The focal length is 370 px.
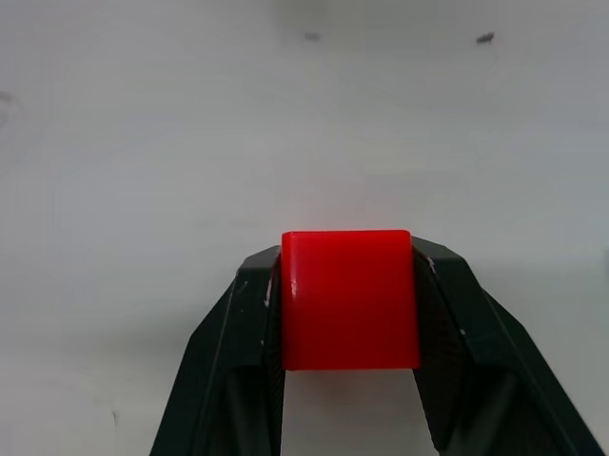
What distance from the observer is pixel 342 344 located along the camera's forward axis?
7.5 centimetres

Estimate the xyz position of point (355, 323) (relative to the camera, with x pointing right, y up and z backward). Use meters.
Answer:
(0.011, -0.020, -0.076)

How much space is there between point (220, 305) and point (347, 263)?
27 millimetres

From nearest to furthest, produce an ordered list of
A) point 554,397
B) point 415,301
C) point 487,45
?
point 554,397 < point 415,301 < point 487,45

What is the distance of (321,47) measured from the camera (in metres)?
0.126

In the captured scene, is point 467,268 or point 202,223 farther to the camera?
point 202,223

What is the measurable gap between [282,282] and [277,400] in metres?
0.023

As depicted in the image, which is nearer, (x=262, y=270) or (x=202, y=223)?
(x=262, y=270)

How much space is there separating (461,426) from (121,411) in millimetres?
83

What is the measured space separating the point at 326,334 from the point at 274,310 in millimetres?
12

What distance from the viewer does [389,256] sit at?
0.260 feet

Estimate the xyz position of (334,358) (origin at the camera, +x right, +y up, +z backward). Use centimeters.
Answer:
(0.6, -2.7, -7.5)

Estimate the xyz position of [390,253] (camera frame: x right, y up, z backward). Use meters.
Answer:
(0.019, -0.006, -0.080)

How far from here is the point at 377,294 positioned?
0.253 feet

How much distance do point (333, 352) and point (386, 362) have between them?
11mm

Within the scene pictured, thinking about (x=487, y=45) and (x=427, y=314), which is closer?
(x=427, y=314)

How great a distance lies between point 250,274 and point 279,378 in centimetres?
2.1

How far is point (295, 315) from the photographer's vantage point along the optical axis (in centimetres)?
7.7

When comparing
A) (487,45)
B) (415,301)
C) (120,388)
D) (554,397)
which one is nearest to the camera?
(554,397)

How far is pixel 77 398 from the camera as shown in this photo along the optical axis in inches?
3.82

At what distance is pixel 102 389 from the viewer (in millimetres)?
98

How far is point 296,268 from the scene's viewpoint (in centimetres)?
7.9

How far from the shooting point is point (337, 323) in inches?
2.99
